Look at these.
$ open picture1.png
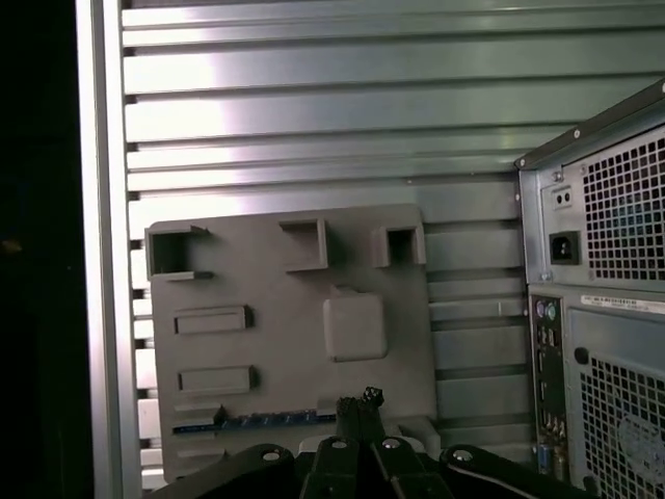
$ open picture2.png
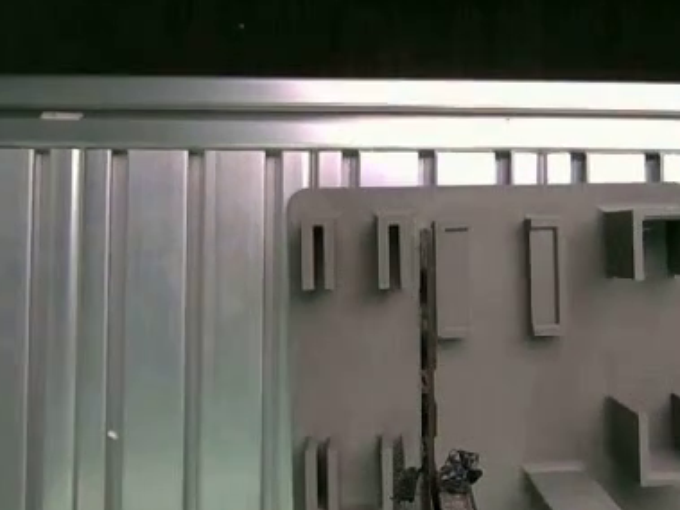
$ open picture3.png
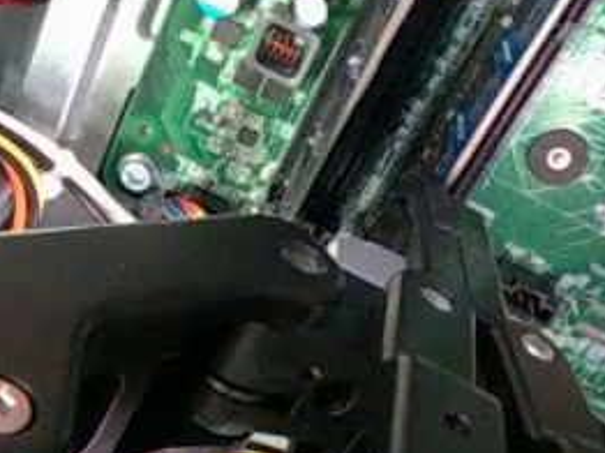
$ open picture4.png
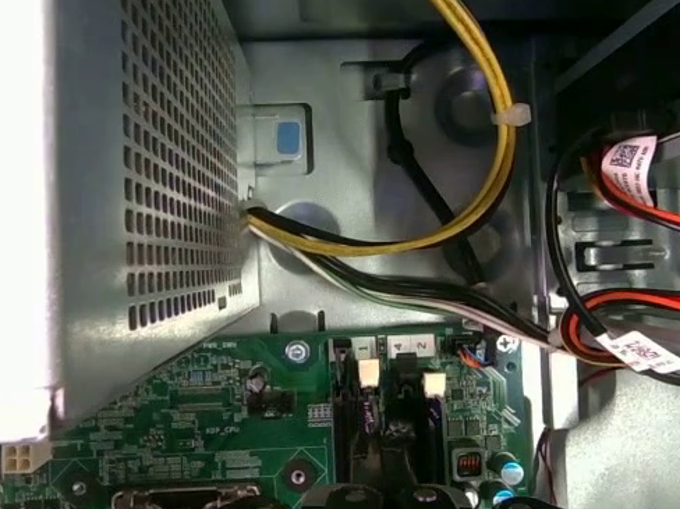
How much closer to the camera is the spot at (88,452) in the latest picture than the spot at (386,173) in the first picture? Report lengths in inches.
5.7
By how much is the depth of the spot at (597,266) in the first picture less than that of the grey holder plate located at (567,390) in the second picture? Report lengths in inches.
3.7
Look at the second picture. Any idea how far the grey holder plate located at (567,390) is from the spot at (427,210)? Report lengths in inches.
4.5
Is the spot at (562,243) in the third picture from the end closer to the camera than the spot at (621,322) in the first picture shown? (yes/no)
No.
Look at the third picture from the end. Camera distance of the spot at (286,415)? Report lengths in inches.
14.5
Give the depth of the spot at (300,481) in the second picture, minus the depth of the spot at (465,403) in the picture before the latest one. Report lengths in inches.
10.5
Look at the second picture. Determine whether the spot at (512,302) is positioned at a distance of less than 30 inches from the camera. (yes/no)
Yes.
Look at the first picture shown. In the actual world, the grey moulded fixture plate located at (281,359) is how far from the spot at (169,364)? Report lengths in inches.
3.4
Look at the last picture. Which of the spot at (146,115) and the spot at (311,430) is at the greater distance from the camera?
spot at (311,430)
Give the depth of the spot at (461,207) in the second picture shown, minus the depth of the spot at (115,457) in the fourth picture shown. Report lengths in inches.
6.5
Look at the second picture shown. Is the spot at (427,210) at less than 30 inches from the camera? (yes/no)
Yes.
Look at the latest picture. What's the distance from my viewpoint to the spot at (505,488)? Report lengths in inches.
7.4
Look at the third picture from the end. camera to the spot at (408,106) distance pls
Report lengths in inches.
14.2
